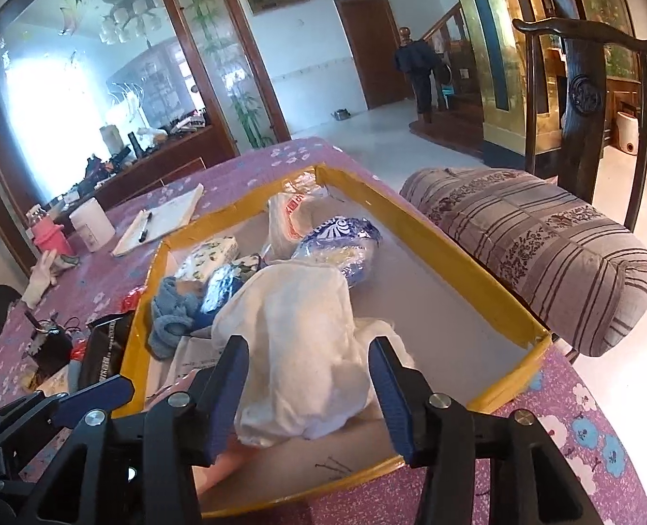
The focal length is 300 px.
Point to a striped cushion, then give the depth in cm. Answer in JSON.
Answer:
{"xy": [539, 246], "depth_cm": 43.4}

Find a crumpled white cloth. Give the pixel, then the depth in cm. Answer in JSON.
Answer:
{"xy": [302, 328], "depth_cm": 12.9}

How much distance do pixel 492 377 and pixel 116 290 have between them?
1.468 feet

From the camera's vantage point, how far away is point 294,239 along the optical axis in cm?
26.0

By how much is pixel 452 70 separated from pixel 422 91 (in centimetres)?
70.5

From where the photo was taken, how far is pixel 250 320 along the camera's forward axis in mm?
156

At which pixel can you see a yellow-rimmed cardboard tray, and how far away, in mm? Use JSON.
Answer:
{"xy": [472, 270], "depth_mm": 147}

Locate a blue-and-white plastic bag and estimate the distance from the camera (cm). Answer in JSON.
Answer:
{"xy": [341, 241], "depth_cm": 20.5}

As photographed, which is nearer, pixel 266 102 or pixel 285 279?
pixel 285 279

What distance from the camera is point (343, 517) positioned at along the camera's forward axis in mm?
102

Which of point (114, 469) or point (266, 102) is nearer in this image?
point (114, 469)

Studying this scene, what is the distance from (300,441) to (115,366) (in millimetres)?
178

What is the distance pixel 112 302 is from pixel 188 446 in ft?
1.223

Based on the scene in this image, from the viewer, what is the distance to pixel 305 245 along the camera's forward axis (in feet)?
0.693

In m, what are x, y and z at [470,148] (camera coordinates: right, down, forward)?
(1.219, -0.936, 2.102)

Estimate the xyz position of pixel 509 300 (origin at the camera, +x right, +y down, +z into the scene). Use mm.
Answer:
(88, 17, 120)

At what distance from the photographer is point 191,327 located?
209 millimetres

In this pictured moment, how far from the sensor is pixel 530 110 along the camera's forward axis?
599 millimetres

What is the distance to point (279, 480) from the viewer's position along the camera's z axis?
0.395 ft

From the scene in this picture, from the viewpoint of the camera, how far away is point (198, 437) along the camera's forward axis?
0.207 feet

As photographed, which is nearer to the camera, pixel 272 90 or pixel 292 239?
pixel 292 239
